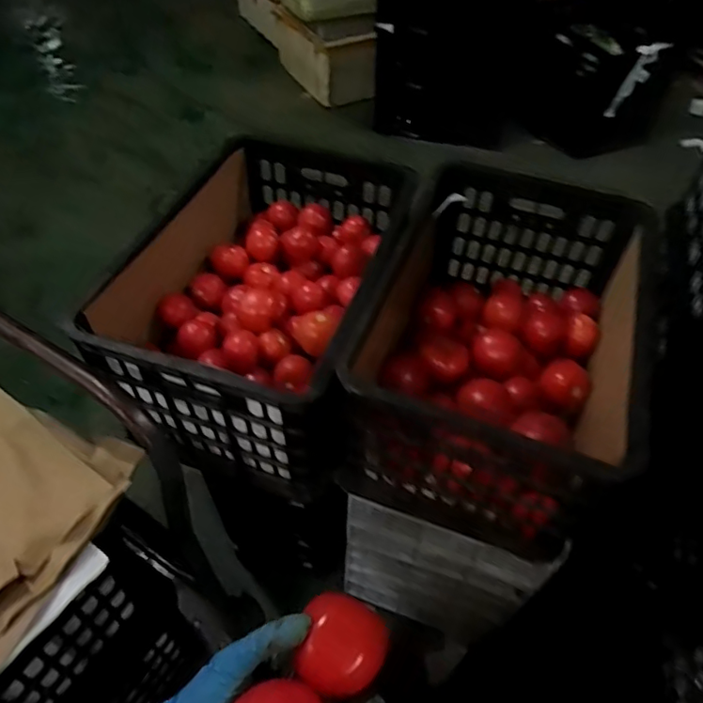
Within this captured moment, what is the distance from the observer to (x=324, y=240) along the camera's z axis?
0.920 meters

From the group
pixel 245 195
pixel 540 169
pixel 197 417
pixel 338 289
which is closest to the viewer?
pixel 197 417

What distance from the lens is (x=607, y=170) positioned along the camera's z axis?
2011 mm

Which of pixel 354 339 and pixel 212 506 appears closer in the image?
pixel 354 339

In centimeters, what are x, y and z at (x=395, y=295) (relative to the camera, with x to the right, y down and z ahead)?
(5.9, -7.5, 73.4)

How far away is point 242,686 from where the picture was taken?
13.87 inches

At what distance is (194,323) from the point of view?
0.791 metres

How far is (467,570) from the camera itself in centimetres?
91.3

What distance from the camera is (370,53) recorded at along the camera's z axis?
2.459 metres

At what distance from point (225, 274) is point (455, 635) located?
90.0cm

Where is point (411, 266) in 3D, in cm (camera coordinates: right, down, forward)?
(8.4, -12.0, 76.8)

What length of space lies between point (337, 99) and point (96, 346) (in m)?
2.317

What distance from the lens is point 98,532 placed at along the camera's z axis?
1.973ft

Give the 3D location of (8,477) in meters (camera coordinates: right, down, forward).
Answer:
(-0.382, 0.141, 0.607)

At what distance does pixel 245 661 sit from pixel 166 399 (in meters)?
0.408

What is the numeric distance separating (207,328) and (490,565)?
0.576 meters

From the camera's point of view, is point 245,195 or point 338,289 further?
point 245,195

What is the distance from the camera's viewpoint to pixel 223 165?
88.7cm

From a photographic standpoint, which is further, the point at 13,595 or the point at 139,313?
the point at 139,313

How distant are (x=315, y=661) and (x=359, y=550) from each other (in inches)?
26.09

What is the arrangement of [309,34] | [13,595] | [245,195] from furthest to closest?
[309,34], [245,195], [13,595]

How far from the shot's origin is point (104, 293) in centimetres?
68.4

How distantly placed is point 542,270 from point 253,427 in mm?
580
